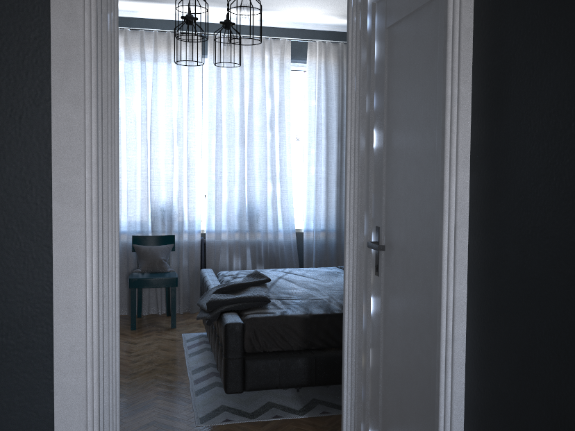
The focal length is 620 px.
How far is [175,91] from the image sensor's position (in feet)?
19.9

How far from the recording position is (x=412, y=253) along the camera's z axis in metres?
2.26

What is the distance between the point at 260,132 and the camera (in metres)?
6.23

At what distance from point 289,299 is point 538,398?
8.35 feet

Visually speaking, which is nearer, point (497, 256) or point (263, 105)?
point (497, 256)

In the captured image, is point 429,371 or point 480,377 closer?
point 480,377

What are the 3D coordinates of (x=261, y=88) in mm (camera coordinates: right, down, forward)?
(-262, -1283, 6207)

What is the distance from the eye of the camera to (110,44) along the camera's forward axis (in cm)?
245

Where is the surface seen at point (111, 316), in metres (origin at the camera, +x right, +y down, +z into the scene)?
(-0.71, 0.41, 2.52)

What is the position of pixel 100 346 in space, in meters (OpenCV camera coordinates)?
(-0.74, 0.52, 2.45)

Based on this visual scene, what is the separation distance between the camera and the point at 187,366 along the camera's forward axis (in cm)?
449

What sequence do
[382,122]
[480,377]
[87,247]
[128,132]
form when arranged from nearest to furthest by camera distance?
1. [87,247]
2. [480,377]
3. [382,122]
4. [128,132]

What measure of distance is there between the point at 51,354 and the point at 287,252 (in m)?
4.75

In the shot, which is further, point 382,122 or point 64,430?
point 382,122

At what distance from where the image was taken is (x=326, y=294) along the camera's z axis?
4056mm

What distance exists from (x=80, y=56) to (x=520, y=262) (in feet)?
3.97

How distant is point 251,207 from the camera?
245 inches

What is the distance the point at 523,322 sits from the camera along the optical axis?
151cm

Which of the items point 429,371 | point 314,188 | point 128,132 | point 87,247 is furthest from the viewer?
point 314,188

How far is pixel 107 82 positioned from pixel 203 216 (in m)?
4.18

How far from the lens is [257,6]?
5866 millimetres

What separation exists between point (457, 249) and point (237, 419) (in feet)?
7.11

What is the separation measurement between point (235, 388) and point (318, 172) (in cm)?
327
